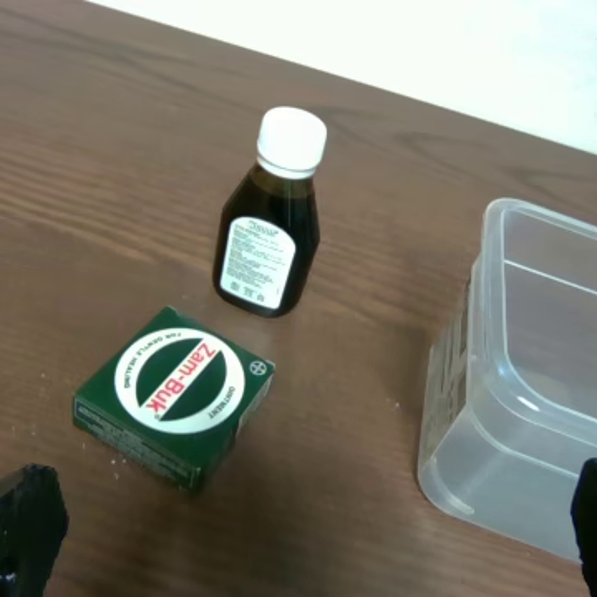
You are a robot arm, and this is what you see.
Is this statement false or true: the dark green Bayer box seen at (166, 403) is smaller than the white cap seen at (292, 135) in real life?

false

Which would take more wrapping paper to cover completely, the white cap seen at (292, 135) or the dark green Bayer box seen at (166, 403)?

the dark green Bayer box

